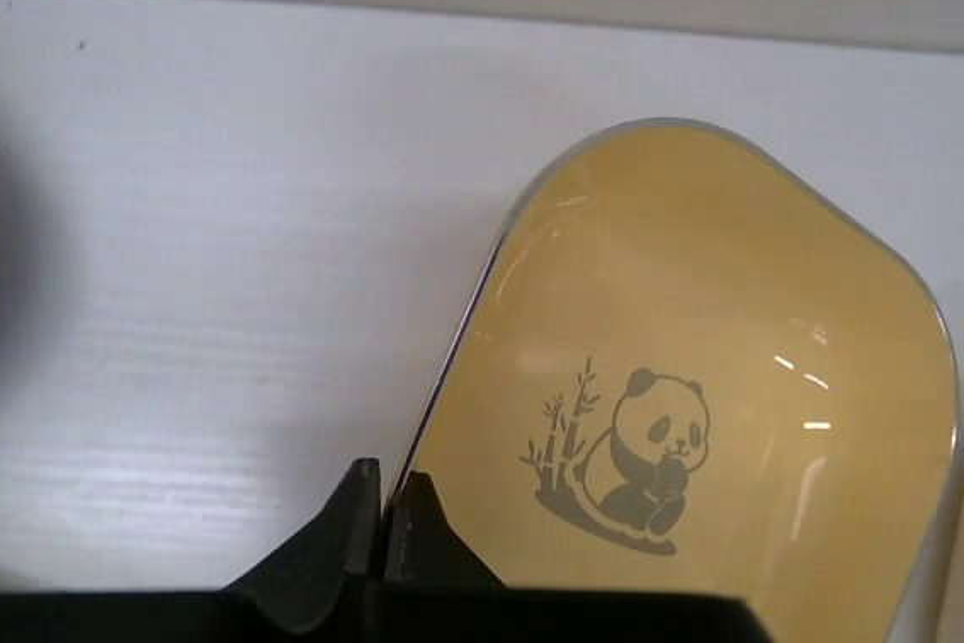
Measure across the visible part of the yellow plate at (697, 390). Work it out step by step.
Physical span ~ 13.4 cm
Opposite edges: (483, 277), (922, 538)
Span in the image = sqrt((922 - 483)**2 + (538 - 277)**2) = 511 px
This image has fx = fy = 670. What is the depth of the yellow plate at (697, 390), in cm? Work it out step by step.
Distance from the camera = focal length * physical span / span in the image = 670 * 13.4 / 511 = 17.6 cm
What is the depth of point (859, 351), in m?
0.18
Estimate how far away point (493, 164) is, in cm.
18.6
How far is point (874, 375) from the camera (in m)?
0.18
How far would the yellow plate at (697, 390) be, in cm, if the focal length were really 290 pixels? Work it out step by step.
Distance from the camera = focal length * physical span / span in the image = 290 * 13.4 / 511 = 7.6 cm
